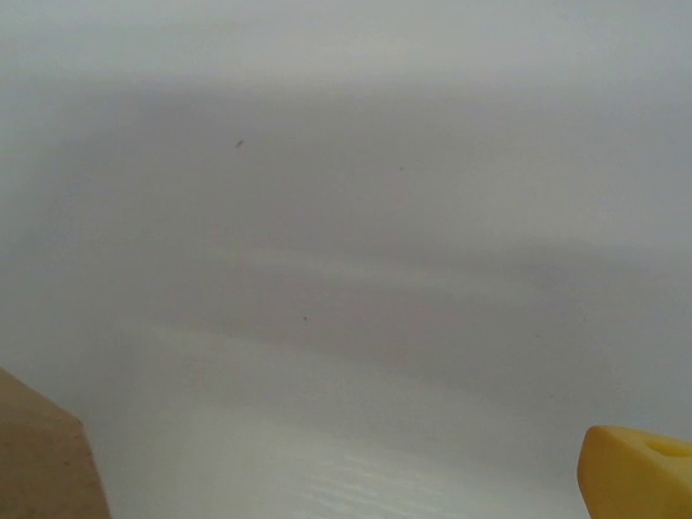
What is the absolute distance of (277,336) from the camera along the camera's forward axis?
221 mm

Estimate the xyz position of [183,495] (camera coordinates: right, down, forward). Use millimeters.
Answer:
(-67, 97, 199)

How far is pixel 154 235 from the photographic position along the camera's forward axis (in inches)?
10.29

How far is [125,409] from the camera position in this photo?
0.726 ft

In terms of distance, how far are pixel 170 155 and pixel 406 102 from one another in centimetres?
13.7

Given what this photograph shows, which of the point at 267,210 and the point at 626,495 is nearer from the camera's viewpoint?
the point at 626,495

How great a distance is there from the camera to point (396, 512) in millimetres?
181

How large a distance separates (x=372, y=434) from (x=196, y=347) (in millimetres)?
91

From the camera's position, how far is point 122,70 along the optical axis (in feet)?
1.073

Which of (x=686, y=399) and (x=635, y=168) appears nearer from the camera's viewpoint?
(x=686, y=399)

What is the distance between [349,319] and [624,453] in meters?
0.141

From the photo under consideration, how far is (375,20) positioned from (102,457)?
0.271m

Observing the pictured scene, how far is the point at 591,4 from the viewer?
0.856 feet

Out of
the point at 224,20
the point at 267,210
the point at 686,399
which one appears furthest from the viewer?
the point at 224,20

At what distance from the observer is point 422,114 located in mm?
255

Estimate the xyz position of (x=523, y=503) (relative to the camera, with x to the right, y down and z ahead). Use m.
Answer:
(0.062, 0.085, 0.173)

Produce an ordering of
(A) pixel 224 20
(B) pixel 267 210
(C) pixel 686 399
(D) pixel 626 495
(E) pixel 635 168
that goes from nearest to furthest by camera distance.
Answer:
(D) pixel 626 495, (C) pixel 686 399, (E) pixel 635 168, (B) pixel 267 210, (A) pixel 224 20

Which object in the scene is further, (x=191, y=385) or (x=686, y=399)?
(x=191, y=385)

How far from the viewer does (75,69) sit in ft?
1.114

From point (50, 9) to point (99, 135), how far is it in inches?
6.31

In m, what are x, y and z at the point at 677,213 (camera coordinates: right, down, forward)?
(0.134, -0.019, 0.205)

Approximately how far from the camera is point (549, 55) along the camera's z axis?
0.253 metres

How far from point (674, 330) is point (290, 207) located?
0.561 feet
